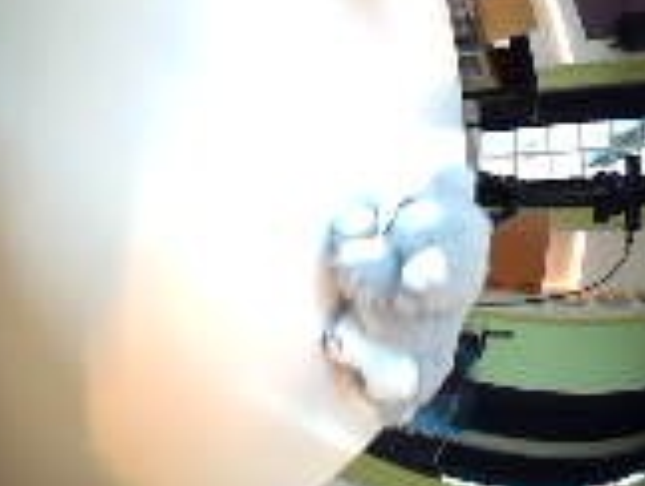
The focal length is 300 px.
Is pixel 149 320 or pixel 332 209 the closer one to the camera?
pixel 149 320

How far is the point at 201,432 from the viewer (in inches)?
4.98

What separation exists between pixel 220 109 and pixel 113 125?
0.046 meters

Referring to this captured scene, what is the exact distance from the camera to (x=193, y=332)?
0.372ft

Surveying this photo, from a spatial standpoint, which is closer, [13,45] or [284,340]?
[13,45]

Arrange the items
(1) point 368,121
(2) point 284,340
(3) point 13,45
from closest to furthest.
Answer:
(3) point 13,45, (2) point 284,340, (1) point 368,121

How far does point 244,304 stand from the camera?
0.441 feet

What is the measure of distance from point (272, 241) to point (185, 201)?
0.052m

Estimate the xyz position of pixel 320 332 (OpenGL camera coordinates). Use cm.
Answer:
(0.1, -5.6, -19.1)

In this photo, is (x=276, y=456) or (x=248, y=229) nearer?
(x=248, y=229)

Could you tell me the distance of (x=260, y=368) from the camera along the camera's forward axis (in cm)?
15.2

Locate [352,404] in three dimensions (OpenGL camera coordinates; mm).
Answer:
(32, -136, -251)

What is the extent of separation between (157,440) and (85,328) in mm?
66

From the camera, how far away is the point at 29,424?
0.062 meters

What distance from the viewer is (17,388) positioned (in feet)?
0.192

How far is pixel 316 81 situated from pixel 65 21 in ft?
0.431

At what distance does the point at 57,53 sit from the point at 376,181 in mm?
210

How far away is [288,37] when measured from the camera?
0.134m

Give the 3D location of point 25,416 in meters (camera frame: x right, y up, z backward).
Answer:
(-0.089, -0.067, -0.061)

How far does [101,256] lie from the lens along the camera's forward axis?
0.078 m

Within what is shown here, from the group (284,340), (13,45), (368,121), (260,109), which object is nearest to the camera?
(13,45)

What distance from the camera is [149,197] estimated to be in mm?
89

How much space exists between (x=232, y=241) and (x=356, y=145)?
116 mm
